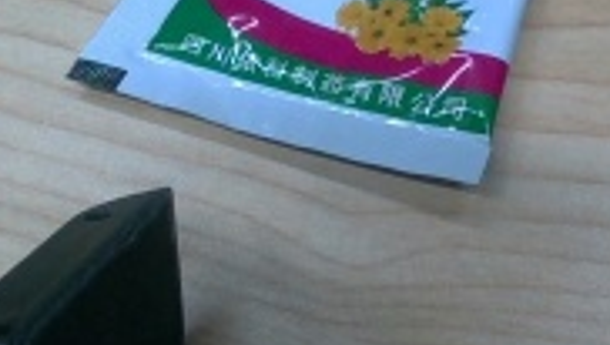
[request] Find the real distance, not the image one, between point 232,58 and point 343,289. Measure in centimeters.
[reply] About 4.3cm apart.
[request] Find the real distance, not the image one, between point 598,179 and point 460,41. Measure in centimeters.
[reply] About 3.1cm apart.
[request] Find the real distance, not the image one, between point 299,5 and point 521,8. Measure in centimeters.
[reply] About 3.8cm apart.
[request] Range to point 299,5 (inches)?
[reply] That's 5.0in.
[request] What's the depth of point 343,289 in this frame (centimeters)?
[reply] It's roughly 10.5cm from the lens.
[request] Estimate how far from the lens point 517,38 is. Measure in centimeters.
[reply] Approximately 12.4cm.
